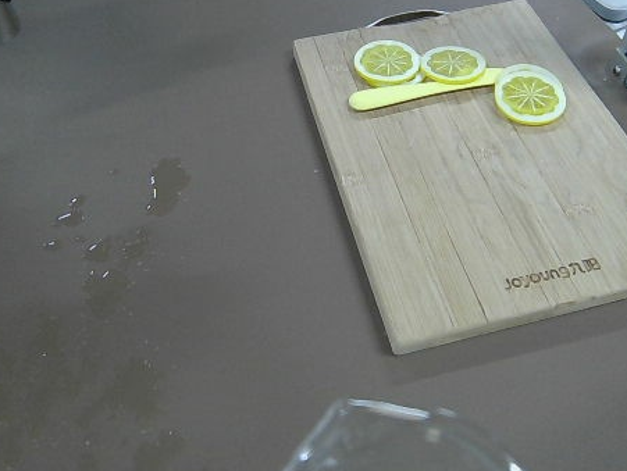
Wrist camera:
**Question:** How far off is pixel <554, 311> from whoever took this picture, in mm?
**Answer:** 428 mm.

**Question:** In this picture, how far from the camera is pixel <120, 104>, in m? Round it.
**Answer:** 0.59 m.

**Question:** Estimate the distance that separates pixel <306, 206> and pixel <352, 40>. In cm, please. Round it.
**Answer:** 19 cm.

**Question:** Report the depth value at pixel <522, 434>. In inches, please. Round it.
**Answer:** 15 in.

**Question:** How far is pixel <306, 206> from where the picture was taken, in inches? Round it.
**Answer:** 20 in.

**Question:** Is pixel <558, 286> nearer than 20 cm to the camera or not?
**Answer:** No.

